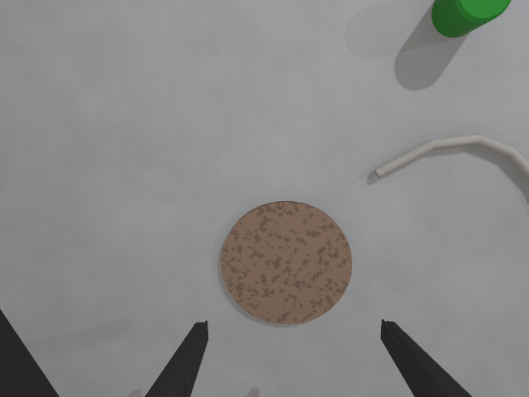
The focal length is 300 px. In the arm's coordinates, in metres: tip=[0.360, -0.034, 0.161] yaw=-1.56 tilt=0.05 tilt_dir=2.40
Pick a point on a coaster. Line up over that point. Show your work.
Coaster: at (286, 262)
Where the gripper would land: (289, 261)
Gap right in the image ≈ -0.002 m
Gap up in the image ≈ -0.001 m
Image right, in the arm's axes = (cos(yaw), sin(yaw)) = (cos(-1.56), sin(-1.56)) = (0.011, -1.000)
Image up, in the arm's axes = (-sin(yaw), cos(yaw)) = (1.000, 0.011)
Move = gap right · image right + gap up · image up = -0.002 · (0.011, -1.000) + (-0.001) · (1.000, 0.011) = (-0.001, 0.002) m
New position = tip + move = (0.360, -0.034) + (-0.001, 0.002) = (0.359, -0.032) m
Length of the move = √((-0.001)² + 0.002²) = 0.002 m
Lined up before the move (within 0.02 m)? 0.002 < 0.02, so yes
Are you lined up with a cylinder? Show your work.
Cylinder: at (464, 15)
Where the gripper would land: (289, 261)
Gap right in the image ≈ 0.087 m
Gap up in the image ≈ 0.142 m
Image right, in the arm's axes = (cos(yaw), sin(yaw)) = (cos(-1.56), sin(-1.56)) = (0.011, -1.000)
Image up, in the arm's axes = (-sin(yaw), cos(yaw)) = (1.000, 0.011)
Move = gap right · image right + gap up · image up = 0.087 · (0.011, -1.000) + 0.142 · (1.000, 0.011) = (0.143, -0.085) m
New position = tip + move = (0.360, -0.034) + (0.143, -0.085) = (0.503, -0.119) m
Length of the move = √(0.143² + (-0.085)²) = 0.166 m
Lined up (within 0.02 m)? 0.166 ≥ 0.02, so no
